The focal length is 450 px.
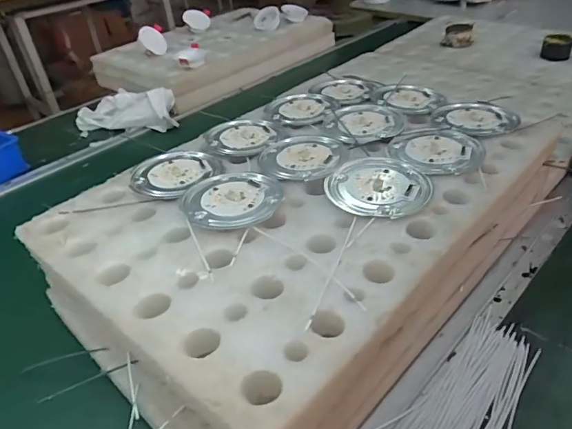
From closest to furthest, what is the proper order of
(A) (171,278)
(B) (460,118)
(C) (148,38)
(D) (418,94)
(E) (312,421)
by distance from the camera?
(E) (312,421) < (A) (171,278) < (B) (460,118) < (D) (418,94) < (C) (148,38)

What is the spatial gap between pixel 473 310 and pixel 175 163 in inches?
14.99

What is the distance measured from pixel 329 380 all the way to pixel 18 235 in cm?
35.5

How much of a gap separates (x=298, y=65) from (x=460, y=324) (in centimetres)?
93.5

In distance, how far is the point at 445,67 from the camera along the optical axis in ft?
3.373

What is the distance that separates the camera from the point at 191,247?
1.352 feet

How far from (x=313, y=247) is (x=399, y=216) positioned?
0.088m

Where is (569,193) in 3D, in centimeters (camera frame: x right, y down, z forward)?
(41.7, -3.1, 65.6)

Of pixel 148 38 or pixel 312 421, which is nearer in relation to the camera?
pixel 312 421

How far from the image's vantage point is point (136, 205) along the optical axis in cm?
47.7

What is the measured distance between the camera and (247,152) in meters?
0.549

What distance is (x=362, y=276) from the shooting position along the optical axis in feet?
1.193

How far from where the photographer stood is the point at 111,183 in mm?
523

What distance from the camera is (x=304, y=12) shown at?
4.215ft

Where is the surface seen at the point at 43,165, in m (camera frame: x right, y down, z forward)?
(-0.477, -0.096, 0.877)

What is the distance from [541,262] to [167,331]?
0.458 m

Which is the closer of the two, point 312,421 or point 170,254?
point 312,421

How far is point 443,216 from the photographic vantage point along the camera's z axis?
417 mm

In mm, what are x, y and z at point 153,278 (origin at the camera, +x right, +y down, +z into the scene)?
(-114, 55, 384)

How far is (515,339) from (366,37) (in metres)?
1.155

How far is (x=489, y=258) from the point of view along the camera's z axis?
20.40 inches

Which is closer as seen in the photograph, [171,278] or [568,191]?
[171,278]

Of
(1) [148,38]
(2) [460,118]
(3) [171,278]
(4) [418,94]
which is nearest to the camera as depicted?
(3) [171,278]
